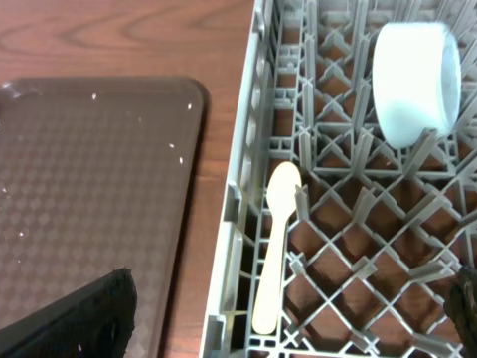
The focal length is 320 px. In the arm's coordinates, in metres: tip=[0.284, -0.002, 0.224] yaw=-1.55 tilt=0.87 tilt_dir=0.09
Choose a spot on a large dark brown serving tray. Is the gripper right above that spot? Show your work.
Large dark brown serving tray: at (84, 140)
Where the gripper would land: (309, 317)
Offset right in the image: about -0.275 m
Offset up in the image: about 0.200 m
Image right, in the arm's axes = (cos(yaw), sin(yaw)) = (cos(-1.55), sin(-1.55)) = (0.021, -1.000)
Image up, in the arm's axes = (-sin(yaw), cos(yaw)) = (1.000, 0.021)
Move = offset right * image right + offset up * image up = -0.275 * (0.021, -1.000) + 0.200 * (1.000, 0.021) = (0.194, 0.279) m
New position = tip + move = (0.284, -0.002) + (0.194, 0.279) = (0.478, 0.277) m
Distance to move = sqrt(0.194^2 + 0.279^2) = 0.340 m
Lined up (within 0.02 m)? 0.340 >= 0.02, so no
